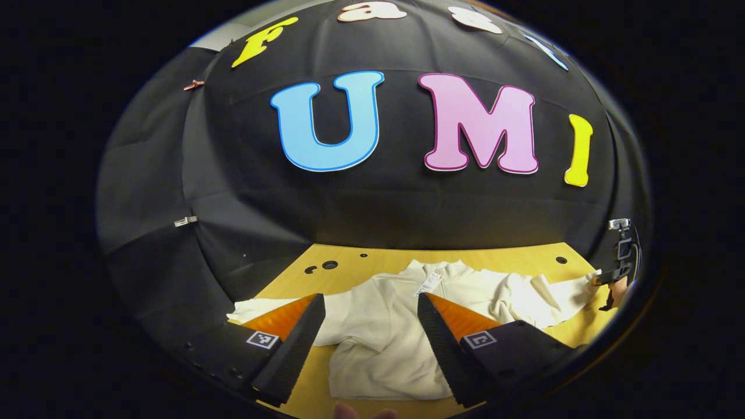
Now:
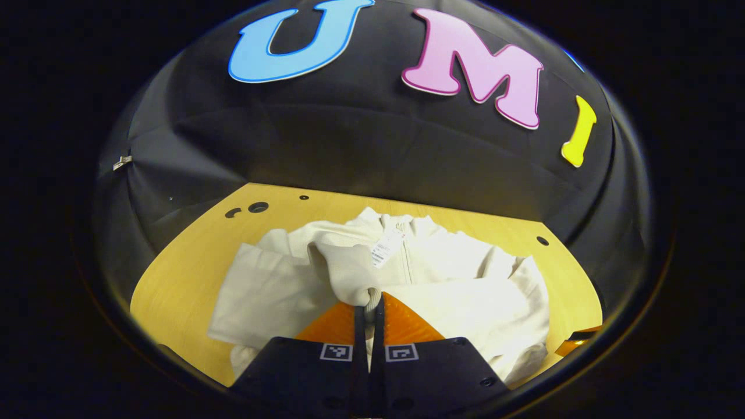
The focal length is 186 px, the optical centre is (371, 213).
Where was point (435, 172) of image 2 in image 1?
[461, 226]
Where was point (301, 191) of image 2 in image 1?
[360, 250]
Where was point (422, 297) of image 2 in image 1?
hidden
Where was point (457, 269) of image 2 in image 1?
[481, 296]
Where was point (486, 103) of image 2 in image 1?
[491, 166]
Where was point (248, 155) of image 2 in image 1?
[313, 224]
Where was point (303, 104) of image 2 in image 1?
[356, 189]
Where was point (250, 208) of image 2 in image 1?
[323, 265]
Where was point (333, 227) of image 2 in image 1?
[390, 277]
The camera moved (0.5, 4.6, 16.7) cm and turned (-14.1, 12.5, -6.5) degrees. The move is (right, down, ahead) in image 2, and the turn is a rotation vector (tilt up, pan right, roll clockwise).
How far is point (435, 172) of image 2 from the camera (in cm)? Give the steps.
Same point in image 1: (461, 226)
Lens distortion: too large to triangulate
Depth by eye ≈ 42.9 cm
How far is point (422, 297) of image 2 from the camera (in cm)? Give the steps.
Same point in image 1: hidden, so can't triangulate
Depth by eye ≈ 22.0 cm
